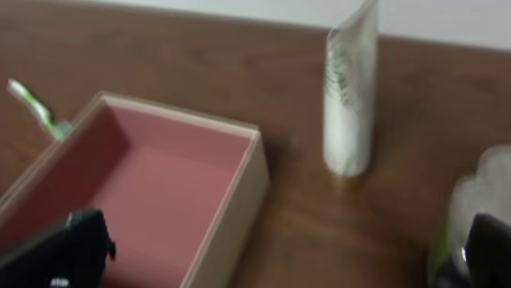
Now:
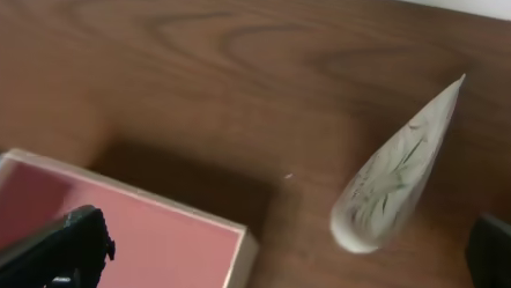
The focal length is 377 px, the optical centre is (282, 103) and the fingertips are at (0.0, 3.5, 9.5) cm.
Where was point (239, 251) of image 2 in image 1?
[250, 155]
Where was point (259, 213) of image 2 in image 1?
[272, 164]
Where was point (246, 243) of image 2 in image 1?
[259, 155]
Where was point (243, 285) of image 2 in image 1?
[257, 207]
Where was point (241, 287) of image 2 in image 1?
[255, 207]
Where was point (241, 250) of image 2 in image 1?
[252, 155]
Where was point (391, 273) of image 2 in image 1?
[373, 201]
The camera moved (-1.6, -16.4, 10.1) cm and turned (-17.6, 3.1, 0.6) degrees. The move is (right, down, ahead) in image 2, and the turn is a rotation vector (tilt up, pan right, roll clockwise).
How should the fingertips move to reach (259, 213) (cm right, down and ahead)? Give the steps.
In image 1: (272, 164)
Lens distortion: small
With the camera's turn undone = (272, 164) rotated by (17.6, -3.1, -0.6) degrees = (251, 47)
Disparity in y = 47 - 213 = -166 px
Pixels from centre = 47 - 103 = -56 px
Depth = (focal length · move down - pixels from centre · move ahead) / disparity = (377 · (-16.4) - (-56) · 10.1) / (-166) = (-6182.8 - (-565.6)) / (-166) = -5617.2 / (-166) = 33.8 cm
Right of the camera = (x - centre x) · depth / focal length = (259 - 282) · 33.8 / 377 = -2.1 cm
Down from the camera = (y - centre y) · depth / focal length = (213 - 103) · 33.8 / 377 = 9.9 cm
Offset = (right, down, depth) - fingertips = (-2.1, 9.9, 33.8) - (0.0, 3.5, 9.5) = (-2.1, 6.4, 24.3) cm
Is that point where the fingertips would close? no
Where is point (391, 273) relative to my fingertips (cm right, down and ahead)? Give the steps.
In image 1: (373, 201)
Lens distortion: small
With the camera's turn undone = (373, 201) rotated by (17.6, -3.1, -0.6) degrees = (350, 82)
Disparity in y = 82 - 273 = -191 px
Pixels from centre = 82 - 103 = -21 px
Depth = (focal length · move down - pixels from centre · move ahead) / disparity = (377 · (-16.4) - (-21) · 10.1) / (-191) = (-6182.8 - (-212.1)) / (-191) = -5970.7 / (-191) = 31.3 cm
Right of the camera ≈ 9.2 cm
Down from the camera ≈ 14.3 cm
Offset = (right, down, depth) - fingertips = (9.2, 14.3, 31.3) - (0.0, 3.5, 9.5) = (9.2, 10.8, 21.8) cm
Is that point where the fingertips would close? no
